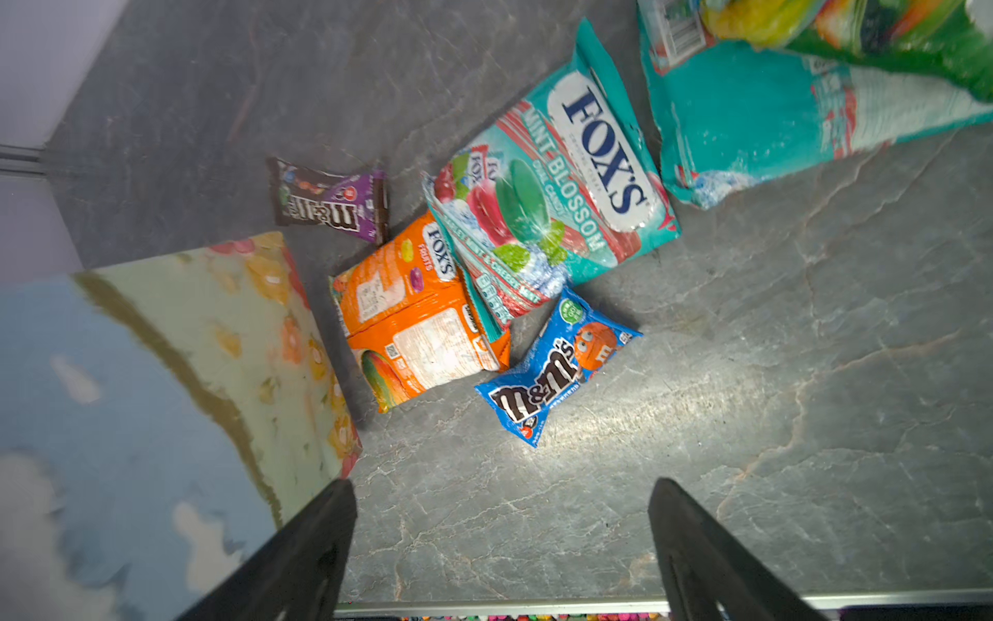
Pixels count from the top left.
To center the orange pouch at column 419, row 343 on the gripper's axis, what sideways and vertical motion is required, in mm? 66 millimeters left, 64 millimeters down.
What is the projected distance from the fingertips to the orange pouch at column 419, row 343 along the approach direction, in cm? Approx. 17.2 centimeters.
